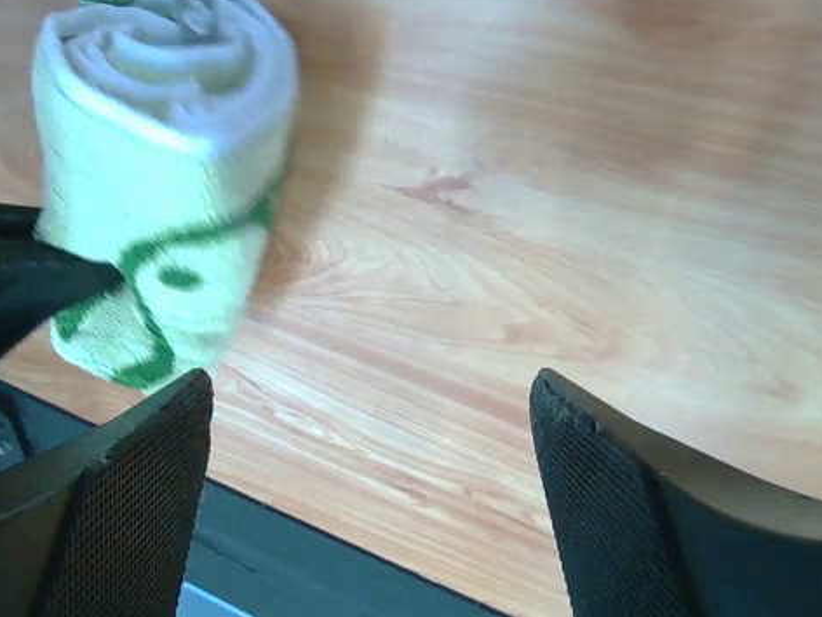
[request] How far must I translate sideways so my jaws align with the towel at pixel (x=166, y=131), in millimeters? A rough figure will do. Tell me briefly.
[reply] Should be 46 mm to the left.
[request] What's the camera's distance to the towel, in millimeters? A rough figure will do. Answer in a sentence.
[reply] The towel sits about 150 mm away.
